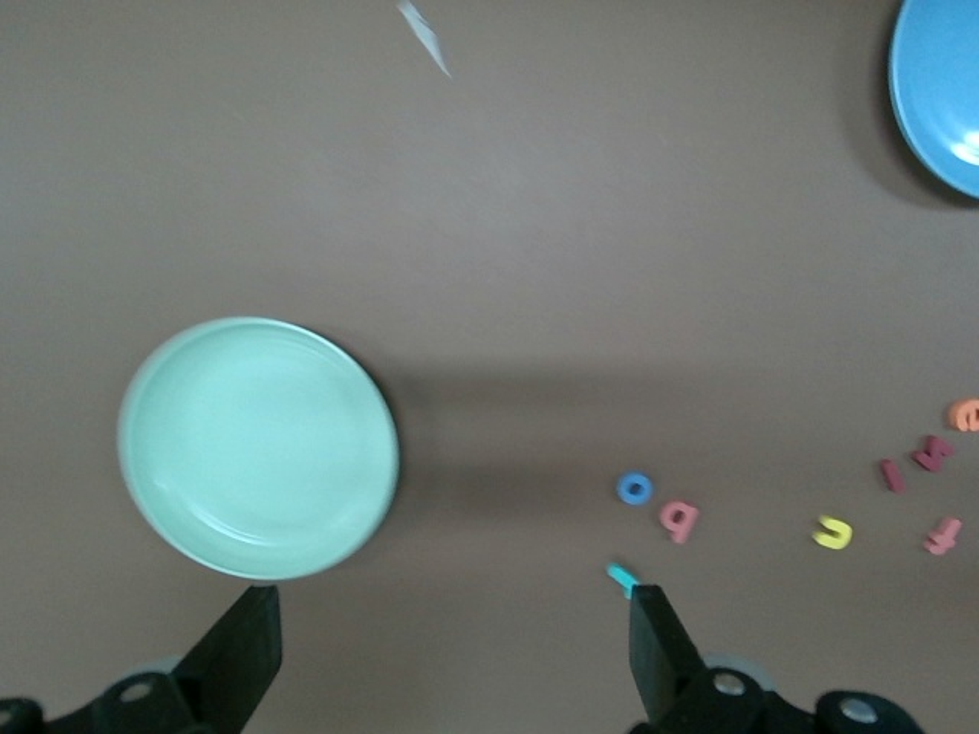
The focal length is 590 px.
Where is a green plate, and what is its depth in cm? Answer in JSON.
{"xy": [260, 439], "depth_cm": 45.1}
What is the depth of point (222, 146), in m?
0.417
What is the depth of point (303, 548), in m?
0.454
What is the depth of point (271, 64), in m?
0.408
